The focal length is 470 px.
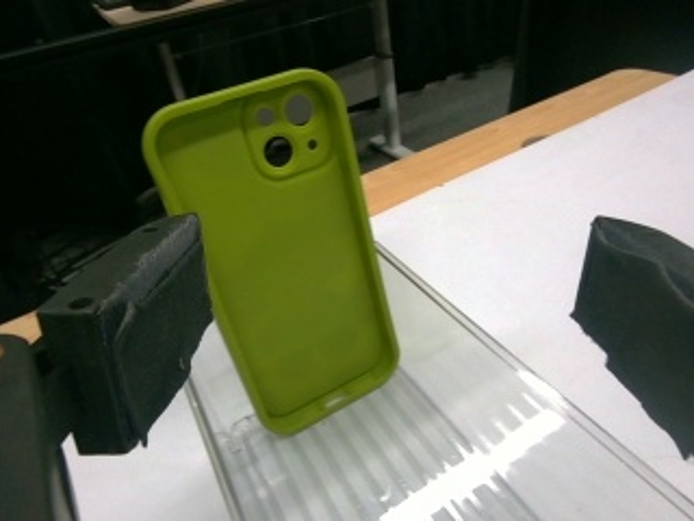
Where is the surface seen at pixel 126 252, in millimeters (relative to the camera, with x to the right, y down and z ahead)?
(-39, -1, 85)

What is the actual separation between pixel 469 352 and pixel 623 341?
0.173m

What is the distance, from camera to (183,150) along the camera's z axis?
0.550ft

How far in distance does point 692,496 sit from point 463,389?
0.322ft

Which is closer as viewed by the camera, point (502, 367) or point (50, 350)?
point (50, 350)

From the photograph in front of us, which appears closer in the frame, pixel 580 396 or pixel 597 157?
pixel 580 396

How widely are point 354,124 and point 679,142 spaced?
1.798 meters

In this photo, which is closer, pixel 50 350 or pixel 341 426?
pixel 50 350

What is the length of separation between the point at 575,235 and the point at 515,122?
0.794ft

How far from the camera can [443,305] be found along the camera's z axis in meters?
0.282

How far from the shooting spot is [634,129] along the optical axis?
1.399ft

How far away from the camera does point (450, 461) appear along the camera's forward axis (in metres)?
0.203

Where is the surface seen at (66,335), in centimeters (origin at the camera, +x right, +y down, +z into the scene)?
(-4.1, 1.1, 7.0)

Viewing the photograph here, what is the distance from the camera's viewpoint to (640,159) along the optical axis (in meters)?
0.383

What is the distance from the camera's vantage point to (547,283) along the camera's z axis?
284mm

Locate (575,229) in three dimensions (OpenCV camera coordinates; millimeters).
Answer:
(160, -22, 323)

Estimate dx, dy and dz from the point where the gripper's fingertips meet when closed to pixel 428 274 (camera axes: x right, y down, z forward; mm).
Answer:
(40, 7, 196)

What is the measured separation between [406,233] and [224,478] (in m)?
0.205

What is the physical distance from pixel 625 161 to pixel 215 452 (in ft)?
1.239

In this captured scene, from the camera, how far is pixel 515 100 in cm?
142.8

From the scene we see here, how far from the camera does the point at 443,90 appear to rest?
231.3 cm

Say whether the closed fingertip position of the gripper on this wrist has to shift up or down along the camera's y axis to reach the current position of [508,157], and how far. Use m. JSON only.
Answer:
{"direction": "up", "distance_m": 0.094}

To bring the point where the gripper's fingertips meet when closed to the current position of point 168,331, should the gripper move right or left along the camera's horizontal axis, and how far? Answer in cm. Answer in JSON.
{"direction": "left", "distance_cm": 4.6}

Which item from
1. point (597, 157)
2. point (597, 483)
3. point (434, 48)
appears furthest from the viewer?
point (434, 48)

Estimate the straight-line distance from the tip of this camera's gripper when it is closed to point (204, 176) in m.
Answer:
0.096

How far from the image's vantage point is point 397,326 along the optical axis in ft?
0.900

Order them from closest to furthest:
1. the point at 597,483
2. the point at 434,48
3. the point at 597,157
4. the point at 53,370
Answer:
the point at 53,370 < the point at 597,483 < the point at 597,157 < the point at 434,48
